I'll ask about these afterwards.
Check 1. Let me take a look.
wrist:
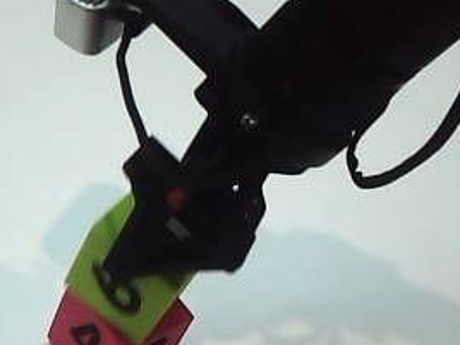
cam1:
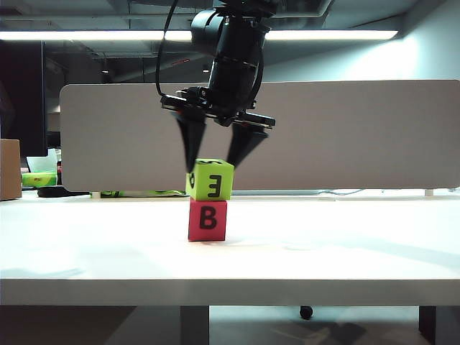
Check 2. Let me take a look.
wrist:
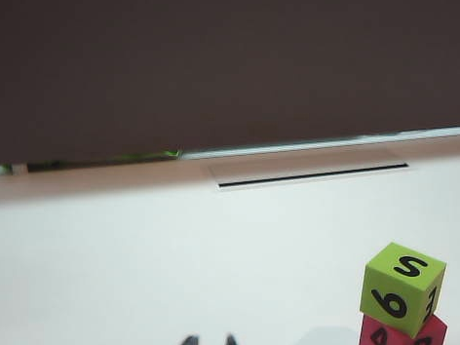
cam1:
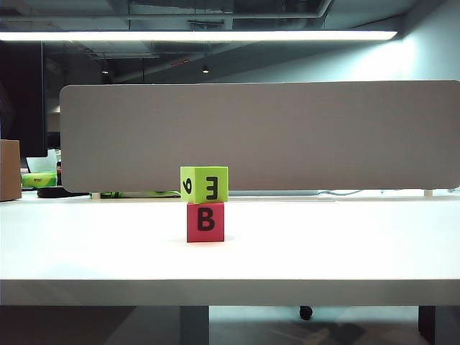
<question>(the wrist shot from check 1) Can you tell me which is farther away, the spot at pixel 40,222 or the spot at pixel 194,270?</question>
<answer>the spot at pixel 40,222</answer>
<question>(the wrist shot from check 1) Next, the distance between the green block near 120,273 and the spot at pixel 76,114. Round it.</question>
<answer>25cm</answer>
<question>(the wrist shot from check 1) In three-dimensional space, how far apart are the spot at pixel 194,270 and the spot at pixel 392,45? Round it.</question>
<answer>13cm</answer>
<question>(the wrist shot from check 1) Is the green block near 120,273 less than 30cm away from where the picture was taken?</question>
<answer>no</answer>
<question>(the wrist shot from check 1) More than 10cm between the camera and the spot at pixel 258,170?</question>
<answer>yes</answer>
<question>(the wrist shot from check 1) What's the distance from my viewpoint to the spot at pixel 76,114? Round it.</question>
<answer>59cm</answer>
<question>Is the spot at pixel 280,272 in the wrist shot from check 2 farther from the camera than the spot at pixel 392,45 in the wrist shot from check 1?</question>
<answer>yes</answer>
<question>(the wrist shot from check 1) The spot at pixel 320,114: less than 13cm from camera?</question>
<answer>no</answer>
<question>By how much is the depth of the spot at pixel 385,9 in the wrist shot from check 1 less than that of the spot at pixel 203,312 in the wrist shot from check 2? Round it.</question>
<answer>18cm</answer>
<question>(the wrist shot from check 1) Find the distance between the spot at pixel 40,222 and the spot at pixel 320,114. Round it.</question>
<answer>25cm</answer>
